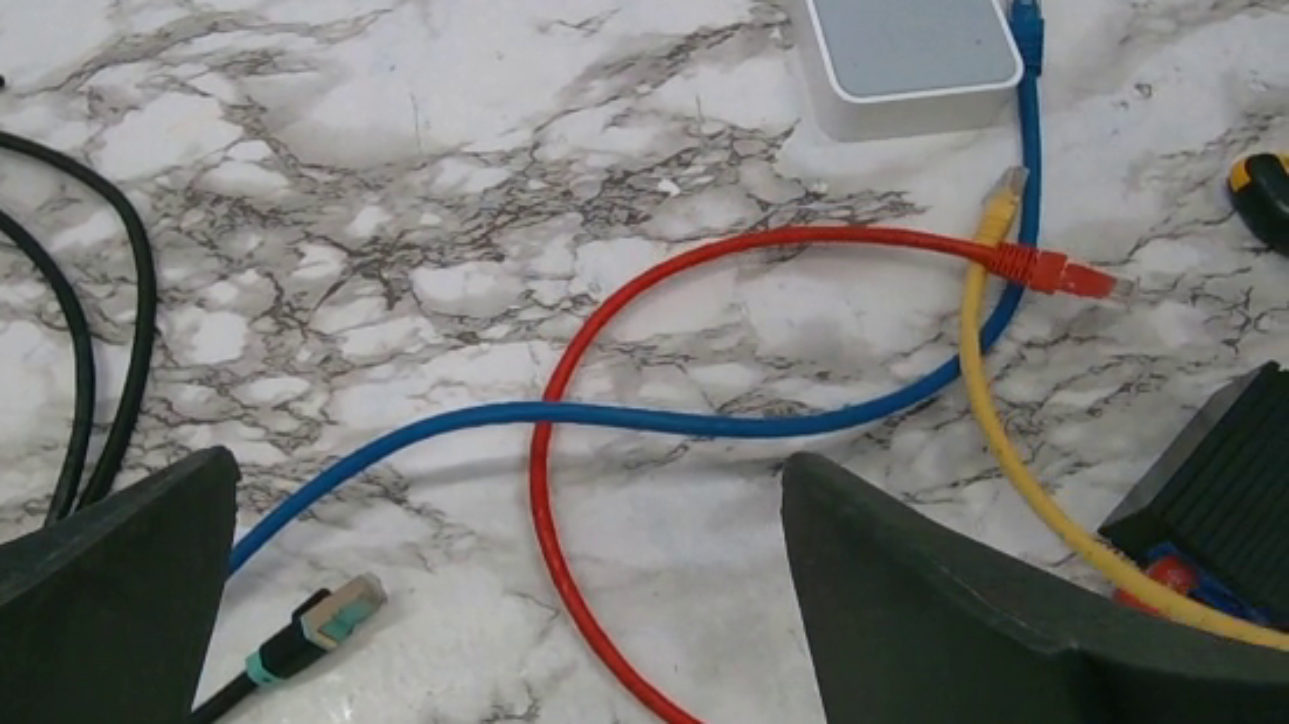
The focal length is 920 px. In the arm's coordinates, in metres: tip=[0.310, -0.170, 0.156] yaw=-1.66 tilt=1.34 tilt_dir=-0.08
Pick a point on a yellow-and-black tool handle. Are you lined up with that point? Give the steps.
Yellow-and-black tool handle: at (1250, 171)
Going straight down, the gripper lands at: (550, 633)
Error right in the picture ≈ 0.240 m
Error up in the picture ≈ 0.145 m
Picture right, in the arm's axes = (cos(yaw), sin(yaw)) = (cos(-1.66), sin(-1.66)) = (-0.089, -0.996)
Picture up, in the arm's axes = (-sin(yaw), cos(yaw)) = (0.996, -0.089)
Move = error right × picture right + error up × picture up = 0.240 × (-0.089, -0.996) + 0.145 × (0.996, -0.089) = (0.123, -0.252) m
Goal = tip + move = (0.310, -0.170) + (0.123, -0.252) = (0.433, -0.422) m
Length of the move = √(0.123² + (-0.252)²) = 0.280 m
Lined up (within 0.02 m)? 0.280 ≥ 0.02, so no
